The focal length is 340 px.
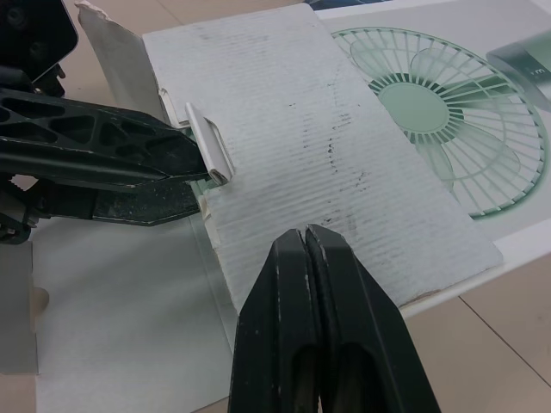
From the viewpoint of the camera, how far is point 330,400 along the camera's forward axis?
6.4cm

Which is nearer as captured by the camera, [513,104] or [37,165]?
[37,165]

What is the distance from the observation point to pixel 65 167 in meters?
0.097

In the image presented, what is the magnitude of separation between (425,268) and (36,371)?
0.175 m

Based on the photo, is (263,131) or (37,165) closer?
(37,165)

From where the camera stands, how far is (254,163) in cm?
11.8

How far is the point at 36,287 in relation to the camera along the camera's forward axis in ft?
0.572

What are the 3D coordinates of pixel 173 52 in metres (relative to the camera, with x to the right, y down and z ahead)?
(-0.044, -0.065, 0.144)

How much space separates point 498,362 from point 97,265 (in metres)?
0.229

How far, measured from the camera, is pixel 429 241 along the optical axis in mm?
107

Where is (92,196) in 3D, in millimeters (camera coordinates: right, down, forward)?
(-83, -4, 151)

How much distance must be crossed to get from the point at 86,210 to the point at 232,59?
0.092 meters

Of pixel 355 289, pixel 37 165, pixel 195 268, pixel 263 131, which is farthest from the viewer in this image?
pixel 195 268

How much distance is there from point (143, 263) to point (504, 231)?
17.1 cm

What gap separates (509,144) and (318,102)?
8.0cm

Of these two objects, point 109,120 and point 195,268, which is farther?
point 195,268

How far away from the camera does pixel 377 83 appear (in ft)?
0.496

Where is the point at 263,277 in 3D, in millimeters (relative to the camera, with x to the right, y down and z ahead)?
(-3, 16, 76)

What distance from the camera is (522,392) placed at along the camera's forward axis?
7.13 inches

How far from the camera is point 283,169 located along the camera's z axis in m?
0.118

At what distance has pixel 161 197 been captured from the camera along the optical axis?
158 millimetres

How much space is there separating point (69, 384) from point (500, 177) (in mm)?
206

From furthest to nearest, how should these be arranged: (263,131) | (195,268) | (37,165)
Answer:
(195,268) → (263,131) → (37,165)
